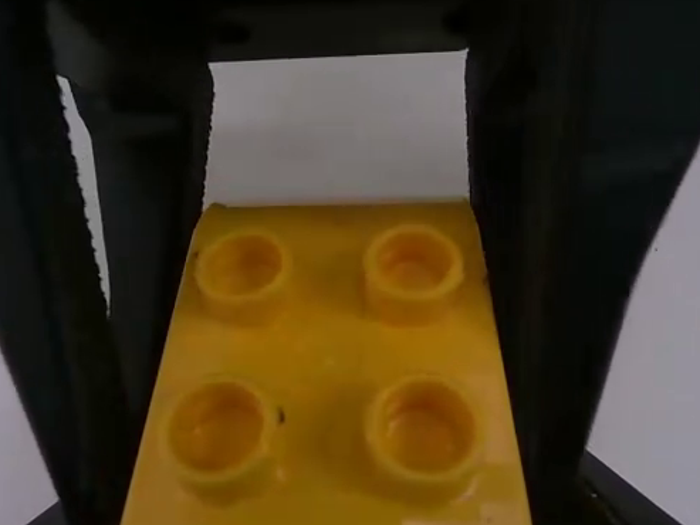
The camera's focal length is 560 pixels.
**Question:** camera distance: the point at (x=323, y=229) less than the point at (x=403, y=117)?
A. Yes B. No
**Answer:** A. Yes

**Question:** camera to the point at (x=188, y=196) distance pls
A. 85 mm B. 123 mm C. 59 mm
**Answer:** A. 85 mm

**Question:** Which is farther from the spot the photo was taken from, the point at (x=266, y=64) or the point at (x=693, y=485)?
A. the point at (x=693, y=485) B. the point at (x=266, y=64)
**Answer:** B. the point at (x=266, y=64)

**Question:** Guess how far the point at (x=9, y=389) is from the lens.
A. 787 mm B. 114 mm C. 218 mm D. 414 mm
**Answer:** B. 114 mm

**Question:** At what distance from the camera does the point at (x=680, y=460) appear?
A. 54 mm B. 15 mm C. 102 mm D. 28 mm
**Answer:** C. 102 mm

